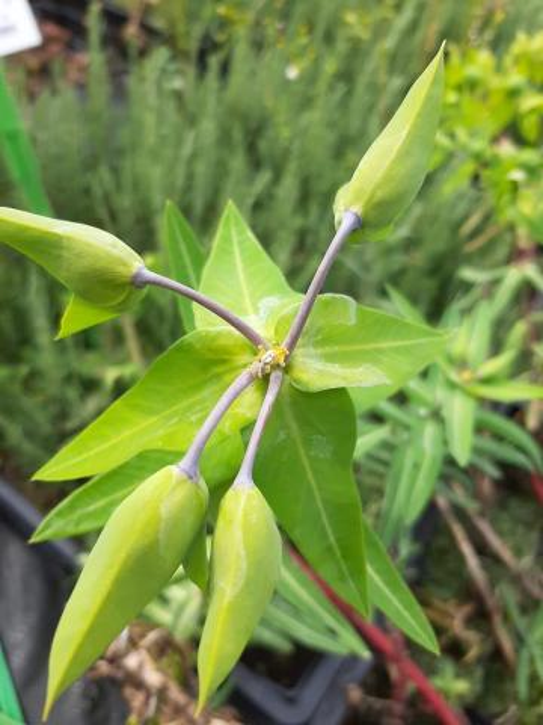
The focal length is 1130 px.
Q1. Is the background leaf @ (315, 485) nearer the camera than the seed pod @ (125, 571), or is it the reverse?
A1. the seed pod

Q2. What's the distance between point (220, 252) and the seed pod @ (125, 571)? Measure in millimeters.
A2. approximately 109 mm

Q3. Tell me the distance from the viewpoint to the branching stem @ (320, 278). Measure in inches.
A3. approximately 8.5 in

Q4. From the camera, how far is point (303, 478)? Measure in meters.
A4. approximately 0.237 m

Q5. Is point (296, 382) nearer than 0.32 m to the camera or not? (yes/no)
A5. yes

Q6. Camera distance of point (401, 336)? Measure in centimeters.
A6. approximately 24.4 cm

